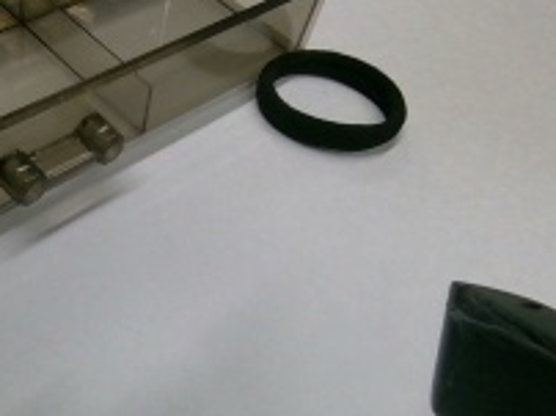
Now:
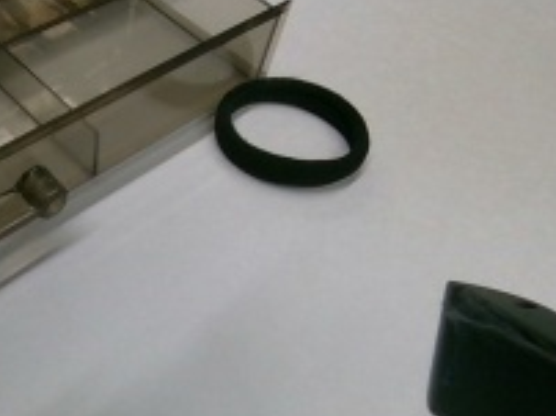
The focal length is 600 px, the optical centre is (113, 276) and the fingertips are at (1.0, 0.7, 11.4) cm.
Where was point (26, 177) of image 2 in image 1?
[84, 123]
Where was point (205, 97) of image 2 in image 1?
[246, 66]
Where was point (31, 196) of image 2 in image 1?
[90, 141]
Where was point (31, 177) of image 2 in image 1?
[90, 123]
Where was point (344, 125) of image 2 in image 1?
[380, 97]
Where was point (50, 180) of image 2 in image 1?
[107, 127]
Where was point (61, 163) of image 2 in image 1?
[114, 118]
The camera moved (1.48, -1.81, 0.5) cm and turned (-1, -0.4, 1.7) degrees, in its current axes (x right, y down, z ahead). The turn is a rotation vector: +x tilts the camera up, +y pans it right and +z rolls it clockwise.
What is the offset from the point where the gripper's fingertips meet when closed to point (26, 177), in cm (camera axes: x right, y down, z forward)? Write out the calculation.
Match in image 1: (84, 123)
Lens distortion: small
Corrected for the turn = (84, 123) rotated by (1, 0.4, -1.7) degrees = (83, 113)
Parallax in y = 113 - 177 = -64 px
Pixels from centre = 113 - 276 = -163 px
Depth = (focal length * move down - pixels from centre * move ahead) / parallax = (600 * (-1.81) - (-163) * 0.5) / (-64) = (-1086 - (-81.5)) / (-64) = -1004.5 / (-64) = 15.7 cm
Right of the camera = (x - centre x) * depth / focal length = (26 - 113) * 15.7 / 600 = -2.3 cm
Down from the camera = (y - centre y) * depth / focal length = (177 - 276) * 15.7 / 600 = -2.6 cm
From the fingertips = (right, down, depth) - fingertips = (-2.3, -2.6, 15.7) - (1.0, 0.7, 11.4) = (-3.3, -3.3, 4.3) cm
If I closed now, would that point be between the fingertips? no
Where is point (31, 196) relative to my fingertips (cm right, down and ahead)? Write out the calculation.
Match in image 1: (90, 141)
Lens distortion: small
Corrected for the turn = (90, 141) rotated by (1, 0.4, -1.7) degrees = (90, 131)
Parallax in y = 131 - 196 = -65 px
Pixels from centre = 131 - 276 = -145 px
Depth = (focal length * move down - pixels from centre * move ahead) / parallax = (600 * (-1.81) - (-145) * 0.5) / (-65) = (-1086 - (-72.5)) / (-65) = -1013.5 / (-65) = 15.6 cm
Right of the camera = (x - centre x) * depth / focal length = (31 - 113) * 15.6 / 600 = -2.1 cm
Down from the camera = (y - centre y) * depth / focal length = (196 - 276) * 15.6 / 600 = -2.1 cm
From the fingertips = (right, down, depth) - fingertips = (-2.1, -2.1, 15.6) - (1.0, 0.7, 11.4) = (-3.1, -2.8, 4.2) cm
If I closed now, would that point be between the fingertips? no
